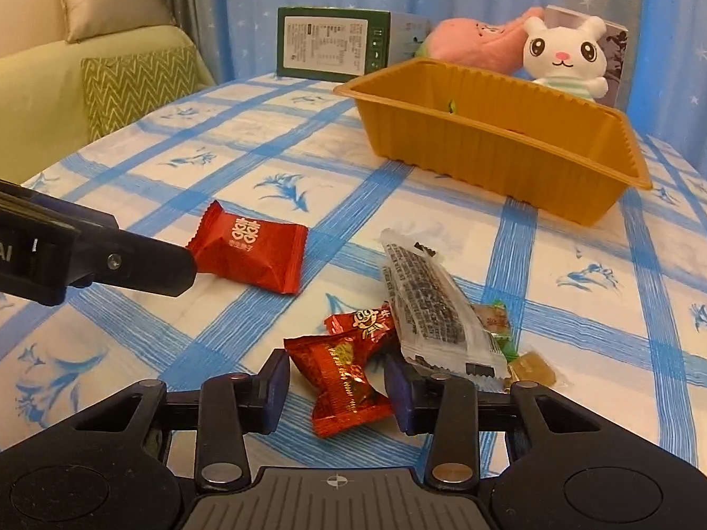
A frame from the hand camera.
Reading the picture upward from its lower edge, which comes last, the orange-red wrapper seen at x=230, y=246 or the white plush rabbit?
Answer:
the white plush rabbit
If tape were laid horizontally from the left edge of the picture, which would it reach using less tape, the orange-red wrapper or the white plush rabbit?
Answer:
the orange-red wrapper
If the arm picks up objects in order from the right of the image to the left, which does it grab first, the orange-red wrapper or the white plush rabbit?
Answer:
the white plush rabbit
